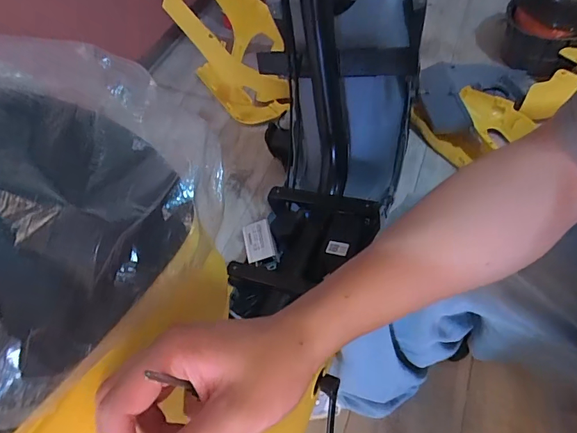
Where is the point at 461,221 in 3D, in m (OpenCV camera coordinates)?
(0.123, 0.003, 0.297)

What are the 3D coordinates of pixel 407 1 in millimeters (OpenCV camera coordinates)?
(186, -337, 657)

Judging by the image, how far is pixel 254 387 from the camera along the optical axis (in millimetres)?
223

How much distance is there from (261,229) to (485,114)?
30.73 inches

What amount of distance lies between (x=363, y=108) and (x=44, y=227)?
0.67 metres

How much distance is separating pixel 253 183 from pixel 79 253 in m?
1.00

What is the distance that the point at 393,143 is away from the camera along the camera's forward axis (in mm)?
825

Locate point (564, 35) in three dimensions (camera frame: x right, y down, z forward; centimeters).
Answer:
(80.4, -52.8, 122.3)

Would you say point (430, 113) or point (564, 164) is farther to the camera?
point (430, 113)

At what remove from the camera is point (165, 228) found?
0.26m

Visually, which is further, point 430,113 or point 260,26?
point 260,26

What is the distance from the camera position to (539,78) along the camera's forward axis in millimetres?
1307

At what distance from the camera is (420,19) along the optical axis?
0.66m

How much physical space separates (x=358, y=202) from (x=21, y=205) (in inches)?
24.27

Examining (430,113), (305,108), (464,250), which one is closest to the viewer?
(464,250)

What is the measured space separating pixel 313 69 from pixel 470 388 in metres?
0.64

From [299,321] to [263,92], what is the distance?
1.12 meters

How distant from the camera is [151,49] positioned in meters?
1.29

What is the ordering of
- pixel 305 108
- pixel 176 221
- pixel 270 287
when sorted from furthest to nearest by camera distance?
1. pixel 305 108
2. pixel 270 287
3. pixel 176 221

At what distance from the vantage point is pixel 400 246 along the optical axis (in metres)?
0.29

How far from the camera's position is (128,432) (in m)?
0.21

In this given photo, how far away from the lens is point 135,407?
21.3cm
